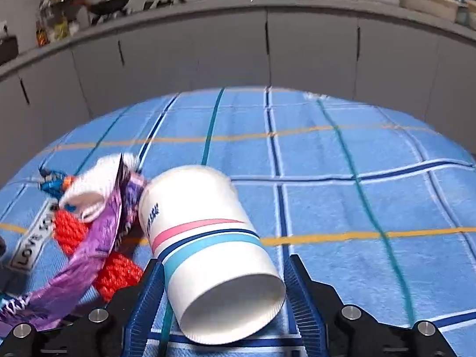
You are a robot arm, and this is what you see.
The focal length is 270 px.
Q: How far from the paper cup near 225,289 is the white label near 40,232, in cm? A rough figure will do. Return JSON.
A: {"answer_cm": 22}
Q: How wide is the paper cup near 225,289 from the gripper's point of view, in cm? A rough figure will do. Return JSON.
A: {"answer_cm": 5}
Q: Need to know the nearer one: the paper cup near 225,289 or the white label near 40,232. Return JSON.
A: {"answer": "paper cup"}
